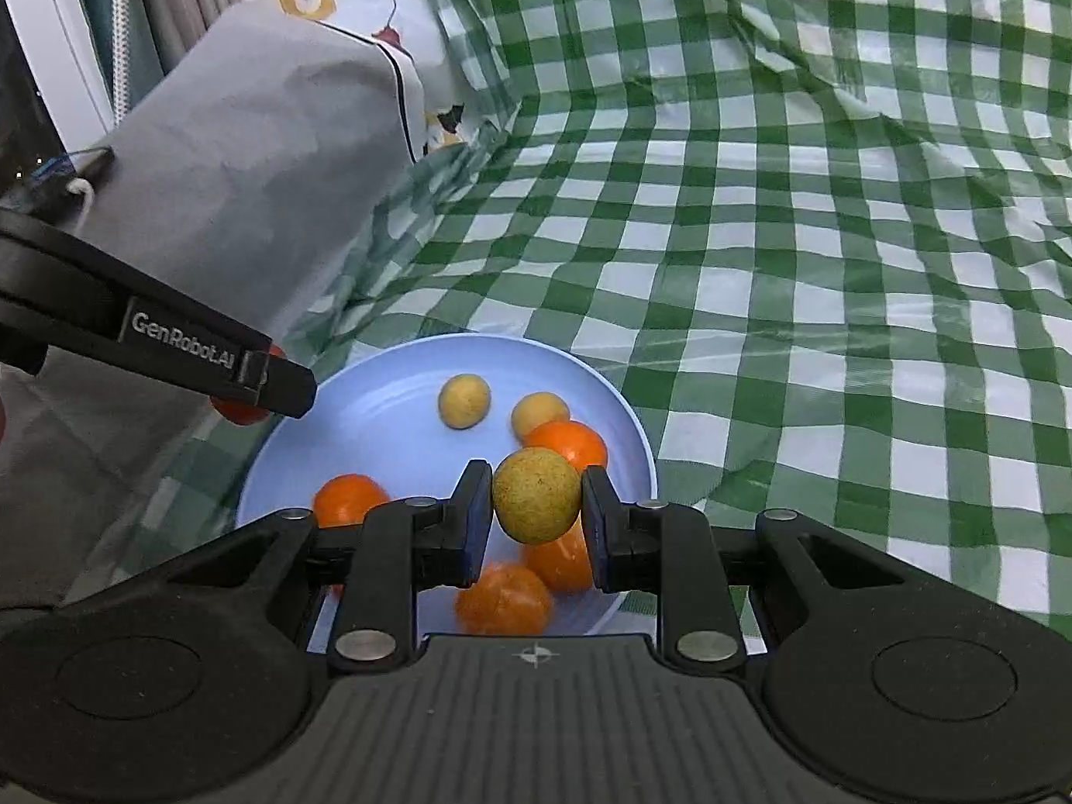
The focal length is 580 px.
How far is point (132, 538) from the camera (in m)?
0.235
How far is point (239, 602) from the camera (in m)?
0.060
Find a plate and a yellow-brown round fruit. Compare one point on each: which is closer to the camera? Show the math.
Plate: pixel (372, 422), depth ≈ 30.2 cm
Yellow-brown round fruit: pixel (536, 488), depth ≈ 12.9 cm
Depths: 12.9 < 30.2
Answer: yellow-brown round fruit
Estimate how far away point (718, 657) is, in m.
0.055
